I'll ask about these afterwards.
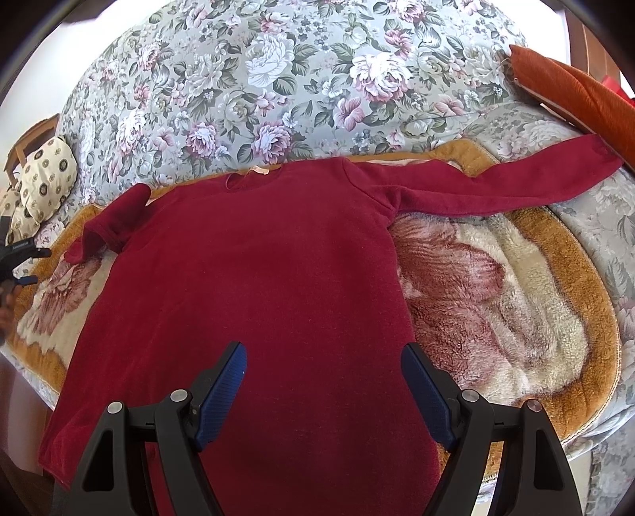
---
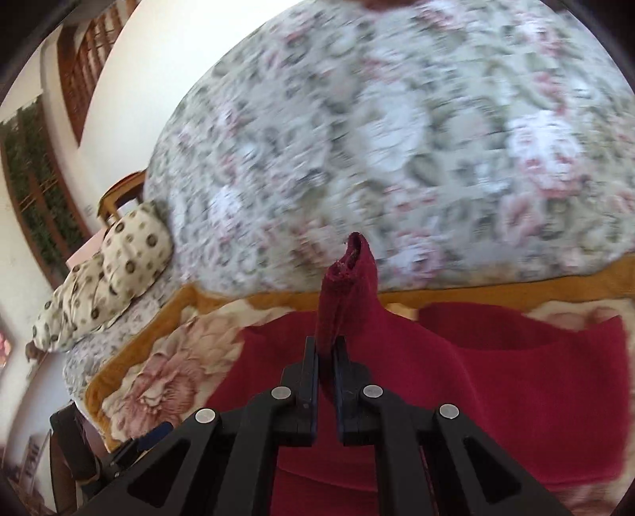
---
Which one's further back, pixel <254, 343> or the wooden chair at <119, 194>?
The wooden chair at <119, 194>.
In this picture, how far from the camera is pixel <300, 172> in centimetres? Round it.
37 centimeters.
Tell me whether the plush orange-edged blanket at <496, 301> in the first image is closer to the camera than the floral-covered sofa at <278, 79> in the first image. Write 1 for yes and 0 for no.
1
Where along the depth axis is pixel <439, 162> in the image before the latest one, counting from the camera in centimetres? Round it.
28 centimeters.
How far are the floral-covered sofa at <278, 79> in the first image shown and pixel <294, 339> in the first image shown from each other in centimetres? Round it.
47 centimeters.
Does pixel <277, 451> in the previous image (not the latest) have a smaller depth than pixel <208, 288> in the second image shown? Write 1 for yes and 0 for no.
1
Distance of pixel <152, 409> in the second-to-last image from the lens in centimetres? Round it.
6 centimeters.
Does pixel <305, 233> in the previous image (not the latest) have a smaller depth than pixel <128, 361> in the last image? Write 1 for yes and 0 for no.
1
